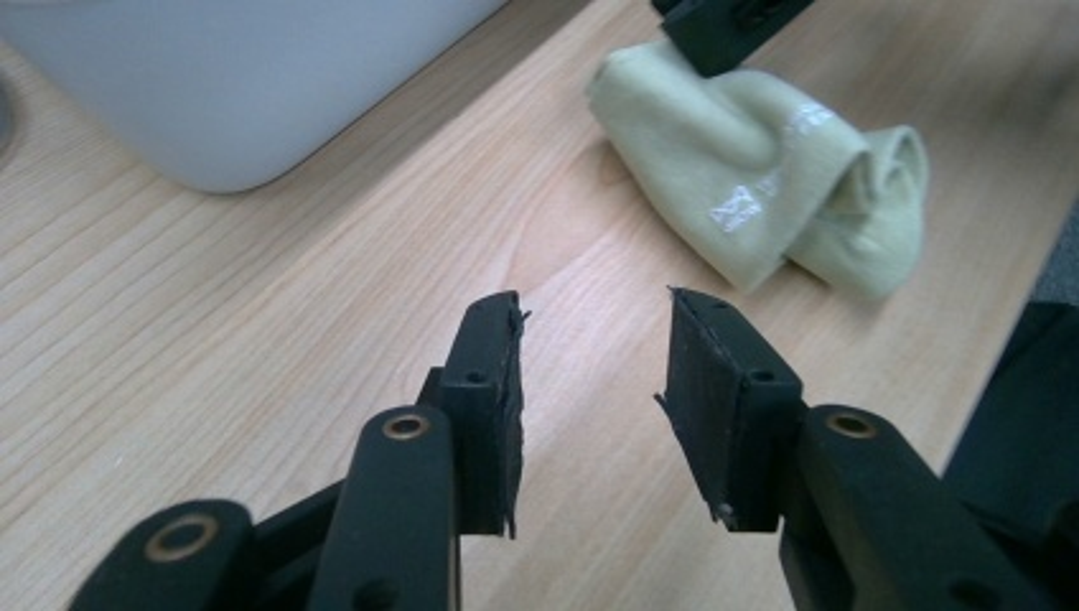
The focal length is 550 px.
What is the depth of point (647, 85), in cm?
17.0
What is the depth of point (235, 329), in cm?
16.6
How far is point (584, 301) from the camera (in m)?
0.173
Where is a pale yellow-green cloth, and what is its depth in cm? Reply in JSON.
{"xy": [774, 184], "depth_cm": 16.6}
